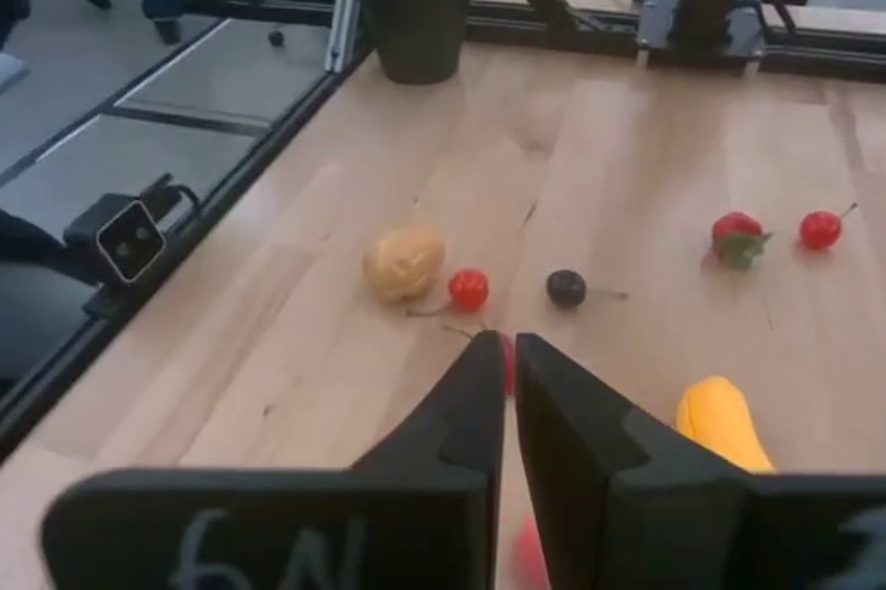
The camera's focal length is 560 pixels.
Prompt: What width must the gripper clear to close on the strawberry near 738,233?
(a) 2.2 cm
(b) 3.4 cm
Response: (b)

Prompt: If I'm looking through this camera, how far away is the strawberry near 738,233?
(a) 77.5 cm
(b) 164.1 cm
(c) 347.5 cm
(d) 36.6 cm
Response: (d)

